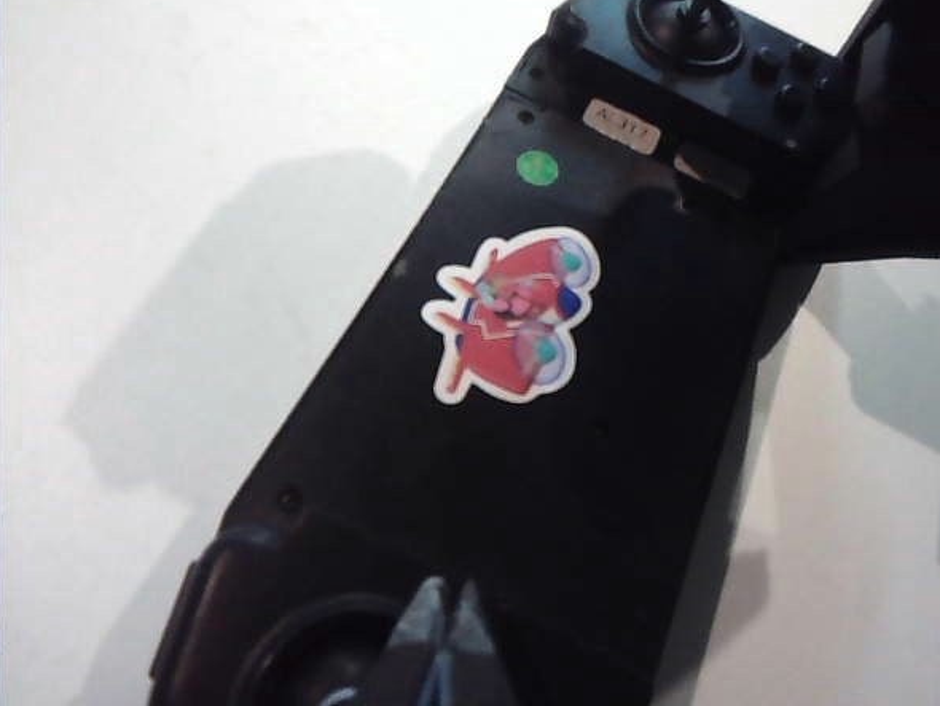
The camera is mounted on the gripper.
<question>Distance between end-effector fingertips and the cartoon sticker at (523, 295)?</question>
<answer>0.076m</answer>
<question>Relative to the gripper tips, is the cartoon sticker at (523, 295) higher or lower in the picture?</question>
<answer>higher</answer>
